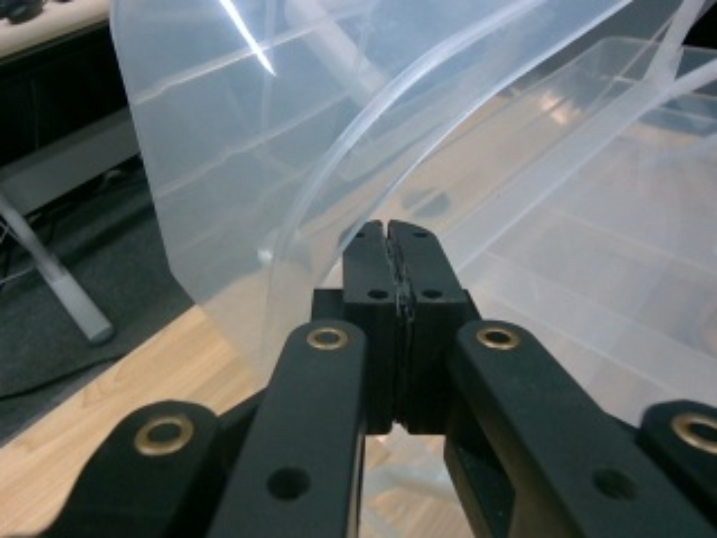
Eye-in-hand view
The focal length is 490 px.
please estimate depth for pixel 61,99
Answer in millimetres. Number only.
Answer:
1586
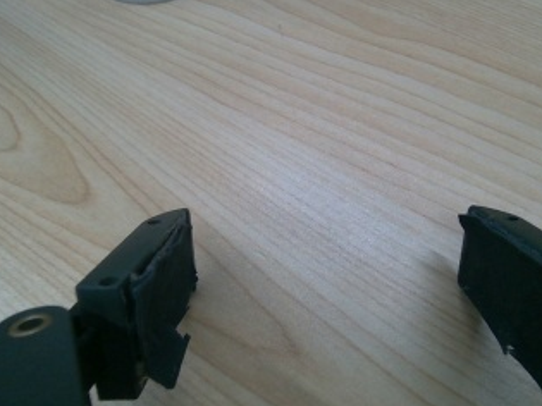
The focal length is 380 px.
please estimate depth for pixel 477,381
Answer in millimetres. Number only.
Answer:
90
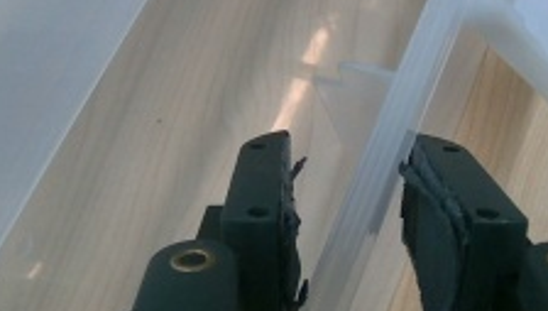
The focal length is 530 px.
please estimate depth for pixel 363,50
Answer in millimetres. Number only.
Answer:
213
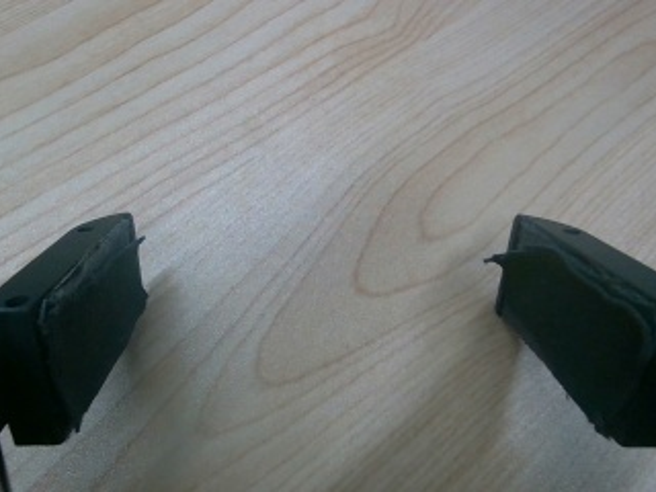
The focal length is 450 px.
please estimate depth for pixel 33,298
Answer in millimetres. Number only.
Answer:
57
